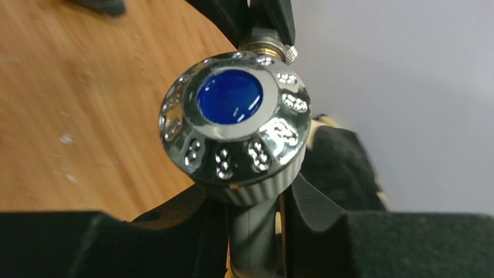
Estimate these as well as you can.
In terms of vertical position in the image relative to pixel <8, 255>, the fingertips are further up.
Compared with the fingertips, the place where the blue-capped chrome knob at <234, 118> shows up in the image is higher.
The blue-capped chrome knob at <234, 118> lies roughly 3.1 in from the fingertips.
